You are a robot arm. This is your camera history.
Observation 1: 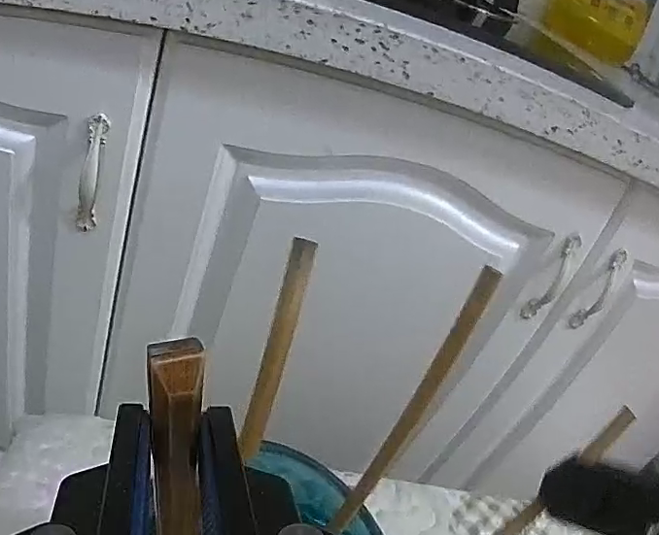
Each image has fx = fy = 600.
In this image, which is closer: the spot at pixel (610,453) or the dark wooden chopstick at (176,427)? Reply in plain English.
Of the spot at pixel (610,453) and the dark wooden chopstick at (176,427), the shallower in depth is the dark wooden chopstick at (176,427).
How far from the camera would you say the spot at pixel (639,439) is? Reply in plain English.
The camera sees the spot at pixel (639,439) at a depth of 32.8 inches.
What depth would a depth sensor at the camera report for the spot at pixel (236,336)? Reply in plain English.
By my estimate, the spot at pixel (236,336) is 22.6 inches from the camera.
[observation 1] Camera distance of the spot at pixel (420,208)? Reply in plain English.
The depth of the spot at pixel (420,208) is 20.0 inches.
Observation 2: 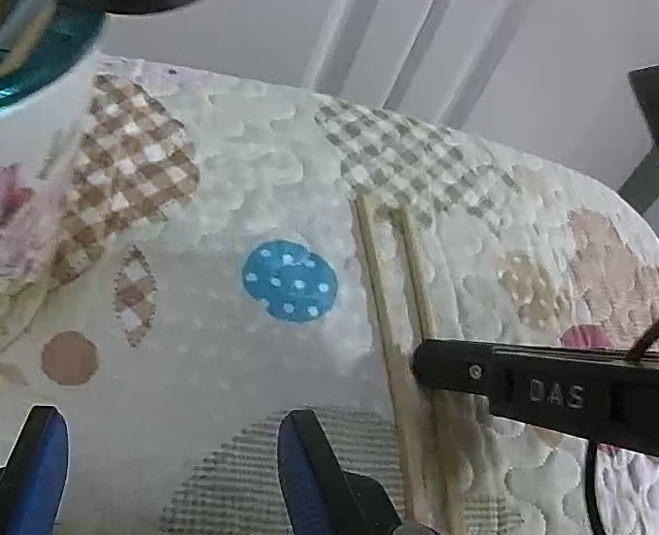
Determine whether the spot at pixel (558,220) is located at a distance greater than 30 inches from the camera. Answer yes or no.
no
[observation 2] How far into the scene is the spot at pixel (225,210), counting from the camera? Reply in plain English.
In camera coordinates, the spot at pixel (225,210) has a depth of 10.1 inches.
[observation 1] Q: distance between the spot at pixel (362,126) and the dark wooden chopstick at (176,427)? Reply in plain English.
Taking depth into account, the spot at pixel (362,126) and the dark wooden chopstick at (176,427) are 14.9 inches apart.
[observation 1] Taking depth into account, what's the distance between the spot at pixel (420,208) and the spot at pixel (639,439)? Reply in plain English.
The spot at pixel (420,208) and the spot at pixel (639,439) sit about 24.4 inches from each other.
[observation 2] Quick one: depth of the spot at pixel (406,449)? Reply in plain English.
The camera is separated from the spot at pixel (406,449) by 8.5 inches.
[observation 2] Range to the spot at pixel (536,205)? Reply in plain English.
The distance between the lens and the spot at pixel (536,205) is 13.9 inches.
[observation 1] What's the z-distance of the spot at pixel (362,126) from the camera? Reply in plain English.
Relative to the camera, the spot at pixel (362,126) sits at a depth of 17.9 inches.
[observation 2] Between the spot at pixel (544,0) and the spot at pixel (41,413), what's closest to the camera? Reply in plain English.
For the spot at pixel (544,0) versus the spot at pixel (41,413), closer to the camera is the spot at pixel (41,413).
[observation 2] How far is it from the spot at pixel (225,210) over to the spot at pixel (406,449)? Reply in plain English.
The distance separating the spot at pixel (225,210) and the spot at pixel (406,449) is roughly 4.9 inches.
